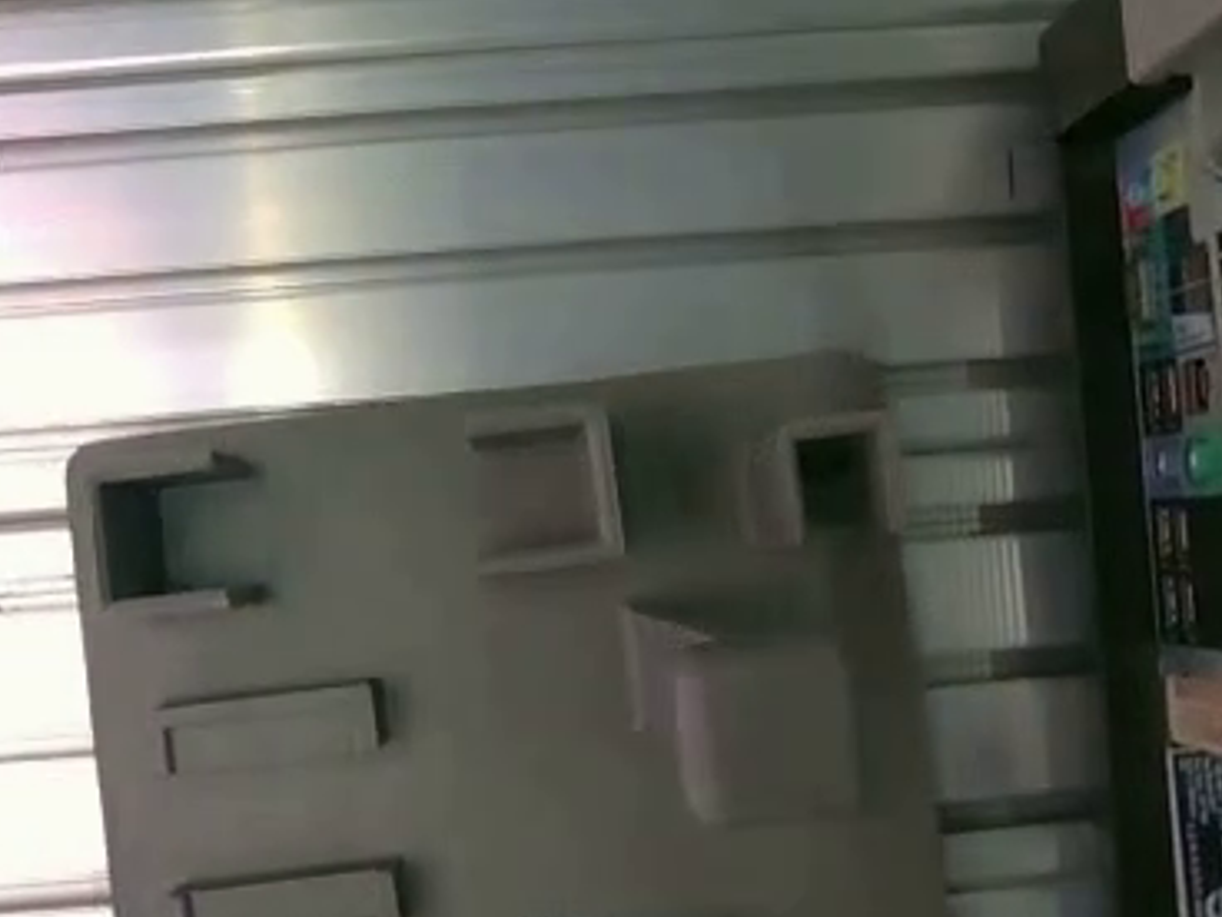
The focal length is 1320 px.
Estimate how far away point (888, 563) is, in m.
0.35
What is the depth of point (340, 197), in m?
0.36
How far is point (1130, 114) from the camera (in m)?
0.32
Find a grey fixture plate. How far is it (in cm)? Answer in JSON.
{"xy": [456, 569], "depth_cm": 34.4}
